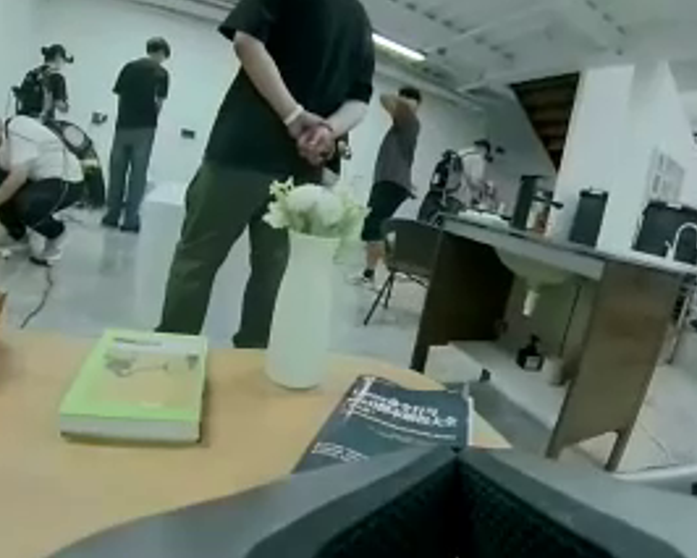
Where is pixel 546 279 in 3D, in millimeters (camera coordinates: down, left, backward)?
(4, -614, -1132)

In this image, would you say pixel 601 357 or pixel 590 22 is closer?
pixel 601 357

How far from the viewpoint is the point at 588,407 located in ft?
3.098

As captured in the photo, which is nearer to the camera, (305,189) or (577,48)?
(305,189)

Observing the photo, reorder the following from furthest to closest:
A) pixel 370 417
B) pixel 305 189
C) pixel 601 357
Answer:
pixel 601 357 > pixel 305 189 > pixel 370 417

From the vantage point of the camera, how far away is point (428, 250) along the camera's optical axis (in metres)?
2.157

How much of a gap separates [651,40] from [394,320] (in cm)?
337.1

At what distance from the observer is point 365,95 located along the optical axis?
1.280 m

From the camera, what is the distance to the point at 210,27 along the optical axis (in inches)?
171.88

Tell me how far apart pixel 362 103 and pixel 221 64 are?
4174mm

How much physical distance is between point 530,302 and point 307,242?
967 millimetres

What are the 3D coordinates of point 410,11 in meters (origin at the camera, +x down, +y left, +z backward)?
(-2.946, -0.556, -3.806)

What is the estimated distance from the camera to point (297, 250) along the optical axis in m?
0.582

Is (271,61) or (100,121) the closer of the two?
(271,61)

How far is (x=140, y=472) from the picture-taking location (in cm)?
38.1

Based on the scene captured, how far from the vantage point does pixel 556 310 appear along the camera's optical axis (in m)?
1.380

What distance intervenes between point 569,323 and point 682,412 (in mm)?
1127

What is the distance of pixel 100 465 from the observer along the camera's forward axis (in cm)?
37.8

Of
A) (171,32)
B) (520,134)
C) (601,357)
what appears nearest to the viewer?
(601,357)

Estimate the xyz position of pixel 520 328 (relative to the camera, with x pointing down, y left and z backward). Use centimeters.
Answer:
(22.0, -71.9, -156.4)

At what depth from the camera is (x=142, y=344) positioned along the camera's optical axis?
59.0cm

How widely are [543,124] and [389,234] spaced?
11.754ft

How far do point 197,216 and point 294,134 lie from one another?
1.216 ft
